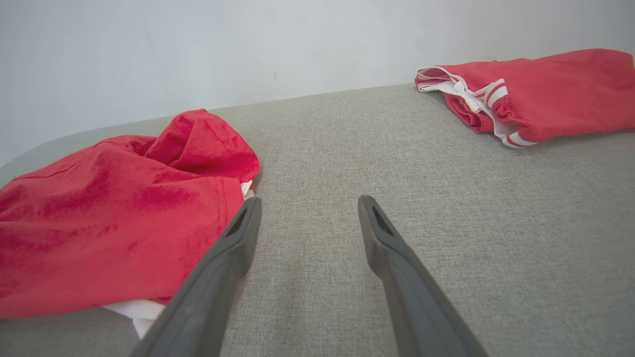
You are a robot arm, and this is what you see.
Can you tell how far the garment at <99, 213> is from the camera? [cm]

18.9 cm.

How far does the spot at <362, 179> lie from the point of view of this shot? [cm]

21.0 cm.

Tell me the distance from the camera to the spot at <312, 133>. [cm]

28.4 cm.

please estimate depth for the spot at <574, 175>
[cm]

18.1 cm.

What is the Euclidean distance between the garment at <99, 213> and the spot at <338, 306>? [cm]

19.9 cm.

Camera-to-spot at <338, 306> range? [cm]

13.9 cm.

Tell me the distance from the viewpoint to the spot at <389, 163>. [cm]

22.0 cm.

